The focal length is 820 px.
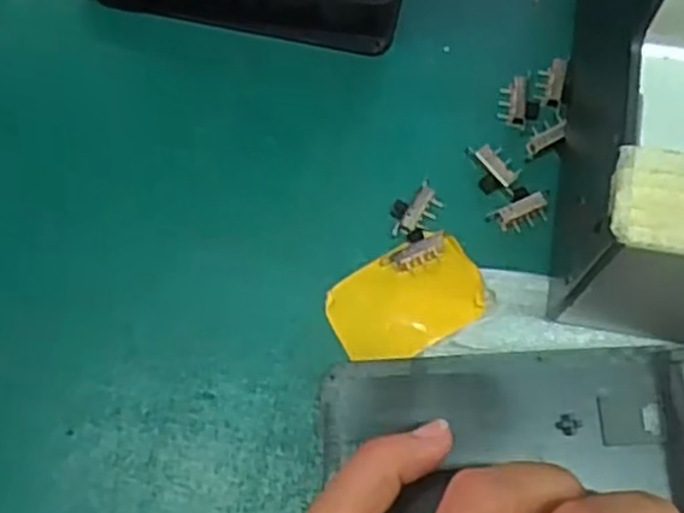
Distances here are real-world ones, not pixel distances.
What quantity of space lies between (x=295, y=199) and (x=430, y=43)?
7.6 cm

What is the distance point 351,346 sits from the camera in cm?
26.0

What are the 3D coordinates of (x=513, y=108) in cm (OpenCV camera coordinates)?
(5.9, -5.1, 28.0)

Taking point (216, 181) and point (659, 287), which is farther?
point (216, 181)

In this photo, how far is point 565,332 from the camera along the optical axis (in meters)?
0.257

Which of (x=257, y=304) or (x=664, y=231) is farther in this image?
(x=257, y=304)

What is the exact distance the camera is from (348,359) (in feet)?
0.849

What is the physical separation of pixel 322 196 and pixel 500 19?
0.305ft

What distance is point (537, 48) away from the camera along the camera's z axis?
0.289 meters

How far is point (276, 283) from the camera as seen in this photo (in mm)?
268

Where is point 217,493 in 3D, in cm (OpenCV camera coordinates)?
(-3.8, 7.1, 24.8)

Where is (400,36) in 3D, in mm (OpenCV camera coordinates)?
(21, -79, 294)

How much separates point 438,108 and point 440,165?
22 millimetres

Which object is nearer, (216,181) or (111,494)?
(111,494)

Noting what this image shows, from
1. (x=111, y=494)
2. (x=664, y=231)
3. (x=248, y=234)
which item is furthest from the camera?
(x=248, y=234)

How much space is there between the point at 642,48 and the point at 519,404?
0.610ft

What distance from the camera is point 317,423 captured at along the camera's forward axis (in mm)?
253

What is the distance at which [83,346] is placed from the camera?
0.270 meters

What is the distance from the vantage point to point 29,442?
25.8 centimetres

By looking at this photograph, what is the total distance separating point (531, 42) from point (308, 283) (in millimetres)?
118

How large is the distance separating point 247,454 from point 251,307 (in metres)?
0.046

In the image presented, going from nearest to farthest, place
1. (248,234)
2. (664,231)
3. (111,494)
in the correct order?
(664,231), (111,494), (248,234)

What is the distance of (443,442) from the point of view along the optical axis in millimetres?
222
